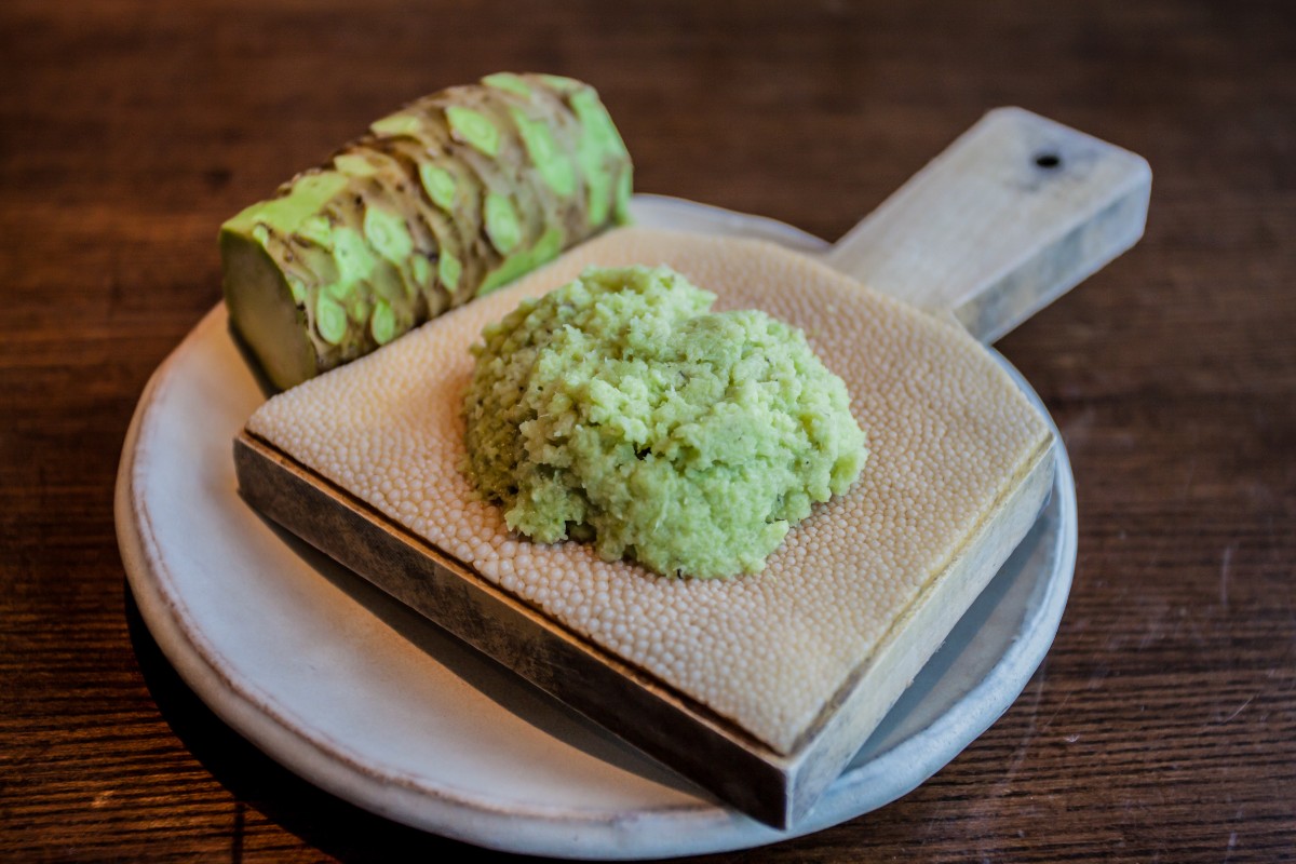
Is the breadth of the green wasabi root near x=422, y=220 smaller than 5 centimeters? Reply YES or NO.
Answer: YES
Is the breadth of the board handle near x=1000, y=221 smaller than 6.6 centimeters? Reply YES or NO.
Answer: YES
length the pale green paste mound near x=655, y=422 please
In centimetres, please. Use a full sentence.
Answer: The longest side of the pale green paste mound near x=655, y=422 is approximately 5.2 centimeters.
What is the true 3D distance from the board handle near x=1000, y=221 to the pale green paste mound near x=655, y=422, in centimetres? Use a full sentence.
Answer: As the crow flies, the board handle near x=1000, y=221 to the pale green paste mound near x=655, y=422 is 8.3 centimeters.
